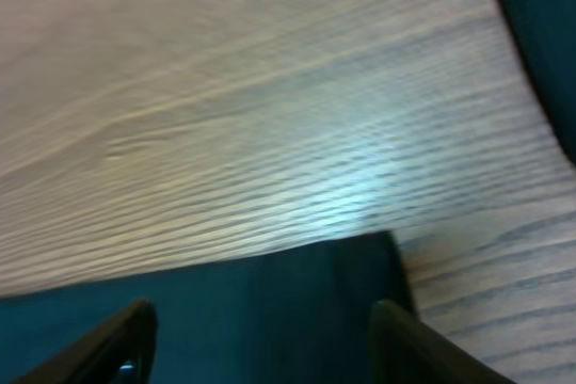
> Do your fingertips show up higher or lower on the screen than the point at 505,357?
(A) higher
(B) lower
(A) higher
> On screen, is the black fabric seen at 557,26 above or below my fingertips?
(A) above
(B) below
(A) above
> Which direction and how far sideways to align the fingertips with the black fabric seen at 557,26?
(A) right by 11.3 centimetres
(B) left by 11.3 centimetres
(A) right by 11.3 centimetres
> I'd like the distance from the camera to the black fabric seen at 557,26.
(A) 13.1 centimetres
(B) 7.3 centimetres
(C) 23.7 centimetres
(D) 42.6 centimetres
(A) 13.1 centimetres
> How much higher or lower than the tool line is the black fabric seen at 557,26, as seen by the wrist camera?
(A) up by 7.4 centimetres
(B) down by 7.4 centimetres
(A) up by 7.4 centimetres
